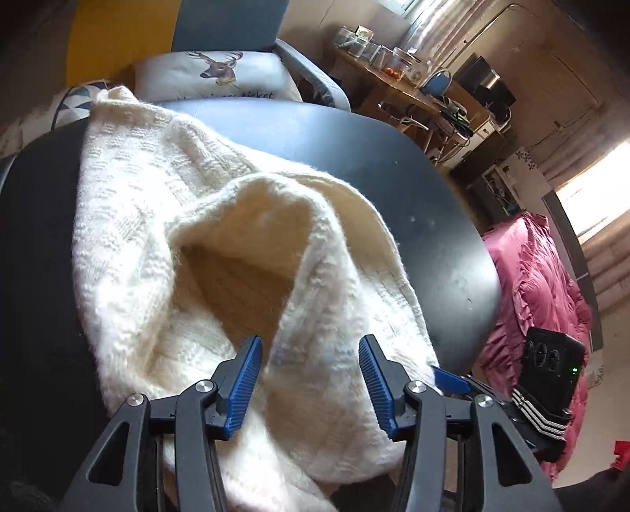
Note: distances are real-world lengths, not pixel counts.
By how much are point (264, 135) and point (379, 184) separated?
0.632 ft

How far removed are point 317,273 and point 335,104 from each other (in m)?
0.59

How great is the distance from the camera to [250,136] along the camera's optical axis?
28.7 cm

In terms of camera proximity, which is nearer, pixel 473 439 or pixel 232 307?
pixel 473 439

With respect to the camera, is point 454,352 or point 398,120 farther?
point 398,120

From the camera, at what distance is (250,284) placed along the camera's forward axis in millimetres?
178

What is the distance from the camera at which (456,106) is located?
112.8 cm

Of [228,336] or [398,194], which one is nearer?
[228,336]

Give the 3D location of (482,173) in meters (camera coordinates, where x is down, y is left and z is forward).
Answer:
(-1.028, -1.764, 1.859)

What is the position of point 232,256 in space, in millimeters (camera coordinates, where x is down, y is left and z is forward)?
(-13, 58, 175)

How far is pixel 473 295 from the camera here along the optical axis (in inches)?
14.03

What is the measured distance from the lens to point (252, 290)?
17.8 centimetres

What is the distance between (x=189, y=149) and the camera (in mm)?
191

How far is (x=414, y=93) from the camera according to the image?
2.805ft

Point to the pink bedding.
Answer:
(540,292)

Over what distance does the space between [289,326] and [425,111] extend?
4.604ft

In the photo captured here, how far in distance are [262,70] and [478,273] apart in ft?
2.55

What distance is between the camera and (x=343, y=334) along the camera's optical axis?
125 millimetres
